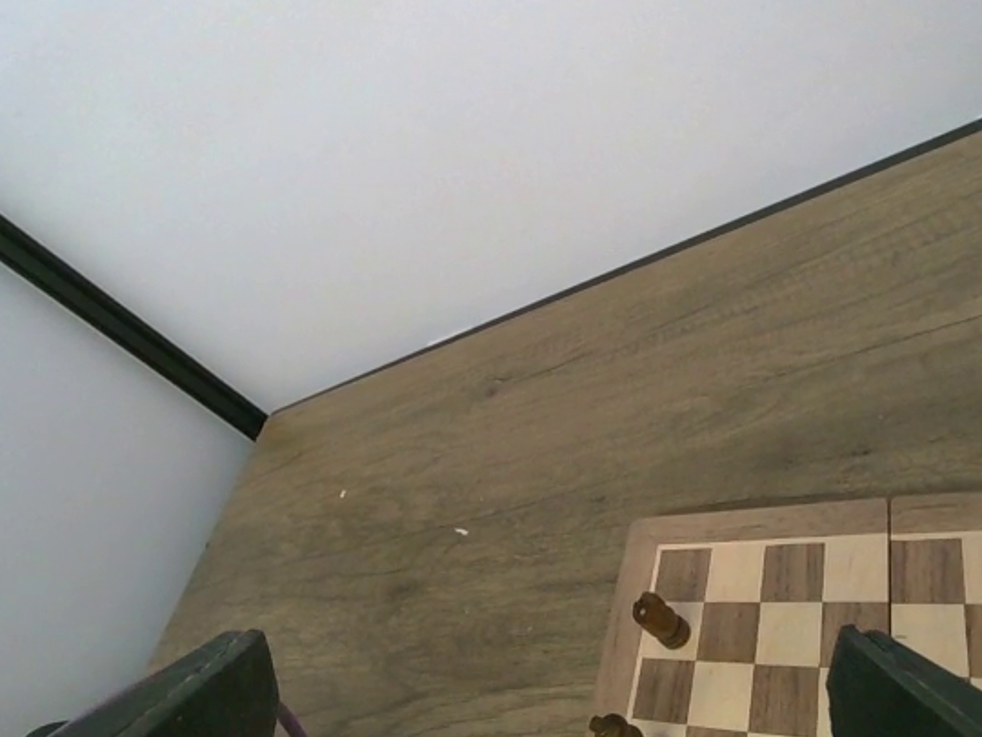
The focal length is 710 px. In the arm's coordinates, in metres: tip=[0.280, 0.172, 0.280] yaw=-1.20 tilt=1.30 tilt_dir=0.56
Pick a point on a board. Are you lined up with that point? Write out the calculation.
Board: at (951, 574)
Where the gripper would land if lowered vertically: below the image
Offset right in the image ≈ 0.049 m
Offset up in the image ≈ 0.130 m
Image right, in the arm's axes = (cos(yaw), sin(yaw)) = (cos(-1.20), sin(-1.20)) = (0.362, -0.932)
Image up, in the arm's axes = (-sin(yaw), cos(yaw)) = (0.932, 0.362)
Move = offset right * image right + offset up * image up = 0.049 * (0.362, -0.932) + 0.130 * (0.932, 0.362) = (0.139, 0.001) m
New position = tip + move = (0.280, 0.172) + (0.139, 0.001) = (0.419, 0.173) m
Distance to move = sqrt(0.139^2 + 0.001^2) = 0.139 m
Lined up (within 0.02 m)? 0.139 >= 0.02, so no
